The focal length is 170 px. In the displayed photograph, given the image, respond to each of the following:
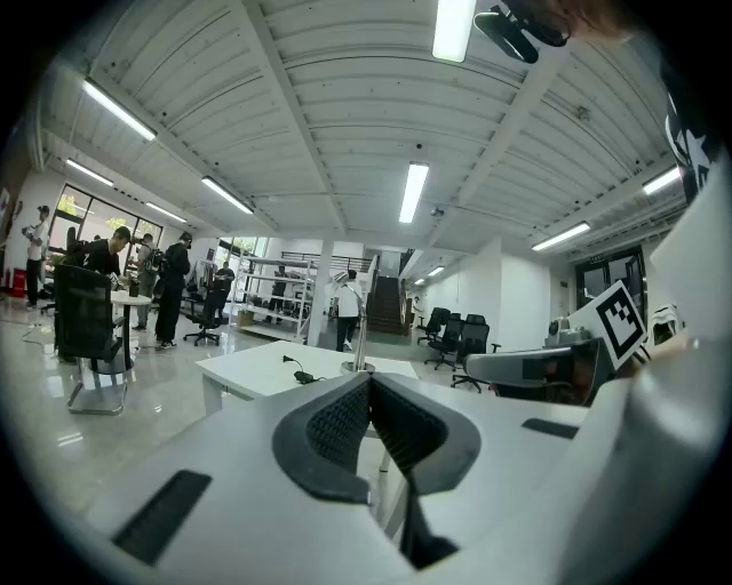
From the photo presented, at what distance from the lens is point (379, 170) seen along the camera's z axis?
2.096 meters

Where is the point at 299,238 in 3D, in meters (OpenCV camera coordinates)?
(-1.712, -1.298, 4.070)

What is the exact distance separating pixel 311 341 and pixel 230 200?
3.160 m

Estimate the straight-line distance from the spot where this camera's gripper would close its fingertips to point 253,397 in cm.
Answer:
49.3

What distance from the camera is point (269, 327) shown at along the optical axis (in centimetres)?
375.4

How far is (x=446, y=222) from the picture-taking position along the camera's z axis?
9.224 ft

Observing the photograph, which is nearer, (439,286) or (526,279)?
(526,279)

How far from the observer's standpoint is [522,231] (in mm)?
2633

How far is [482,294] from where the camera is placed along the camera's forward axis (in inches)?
130.85

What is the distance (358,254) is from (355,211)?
166.0 cm

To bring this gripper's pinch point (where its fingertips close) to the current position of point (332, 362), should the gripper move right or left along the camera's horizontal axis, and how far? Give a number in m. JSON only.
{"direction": "left", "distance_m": 0.171}

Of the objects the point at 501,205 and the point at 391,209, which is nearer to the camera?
the point at 501,205

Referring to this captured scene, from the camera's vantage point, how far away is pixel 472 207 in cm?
243.6

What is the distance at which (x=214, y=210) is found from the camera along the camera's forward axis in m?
3.084

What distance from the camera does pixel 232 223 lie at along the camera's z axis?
3.778 meters

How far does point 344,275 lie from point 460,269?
449.5cm

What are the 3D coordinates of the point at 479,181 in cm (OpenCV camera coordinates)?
(137.5, -133.6, 168.9)

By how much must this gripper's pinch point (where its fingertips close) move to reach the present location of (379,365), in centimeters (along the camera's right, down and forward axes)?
(5.1, 32.5, 71.4)

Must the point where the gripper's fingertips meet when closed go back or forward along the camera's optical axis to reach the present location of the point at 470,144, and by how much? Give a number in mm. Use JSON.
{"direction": "forward", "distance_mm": 1269}

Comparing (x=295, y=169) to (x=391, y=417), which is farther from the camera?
(x=295, y=169)

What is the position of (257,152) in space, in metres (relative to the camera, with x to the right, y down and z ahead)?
(-1.505, -1.894, 1.761)

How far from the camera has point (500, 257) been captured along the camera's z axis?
112.73 inches

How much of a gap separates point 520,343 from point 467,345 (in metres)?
1.292

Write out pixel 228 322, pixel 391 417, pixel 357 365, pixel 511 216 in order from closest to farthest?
pixel 391 417 → pixel 357 365 → pixel 511 216 → pixel 228 322

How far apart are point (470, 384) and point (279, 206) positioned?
15.953 feet

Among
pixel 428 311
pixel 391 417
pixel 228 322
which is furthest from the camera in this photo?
pixel 428 311

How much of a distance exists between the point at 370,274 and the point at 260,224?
356.8cm
